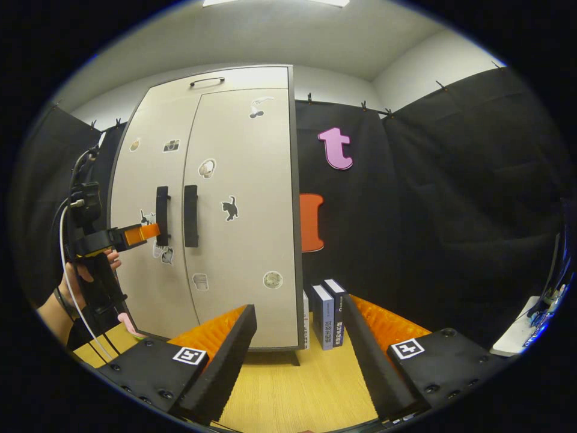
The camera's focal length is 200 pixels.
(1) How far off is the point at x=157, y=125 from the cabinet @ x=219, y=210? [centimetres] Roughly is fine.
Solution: The vector from the cabinet @ x=219, y=210 to the point at x=157, y=125 has a length of 37 centimetres.
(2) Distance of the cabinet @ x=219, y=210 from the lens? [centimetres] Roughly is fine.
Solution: From the viewpoint of this photo, the cabinet @ x=219, y=210 is 40 centimetres away.
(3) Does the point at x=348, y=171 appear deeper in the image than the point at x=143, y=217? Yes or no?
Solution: Yes.
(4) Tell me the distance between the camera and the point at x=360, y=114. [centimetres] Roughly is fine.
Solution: From the viewpoint of this photo, the point at x=360, y=114 is 105 centimetres away.
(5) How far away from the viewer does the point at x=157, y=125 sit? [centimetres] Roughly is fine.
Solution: Looking through the camera, the point at x=157, y=125 is about 41 centimetres away.
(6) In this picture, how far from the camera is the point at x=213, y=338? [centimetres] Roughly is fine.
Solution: The point at x=213, y=338 has a depth from the camera of 9 centimetres.
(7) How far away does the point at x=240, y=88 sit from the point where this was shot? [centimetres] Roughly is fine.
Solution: The distance from the camera to the point at x=240, y=88 comes out to 44 centimetres.
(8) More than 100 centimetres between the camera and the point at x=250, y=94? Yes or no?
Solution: No.
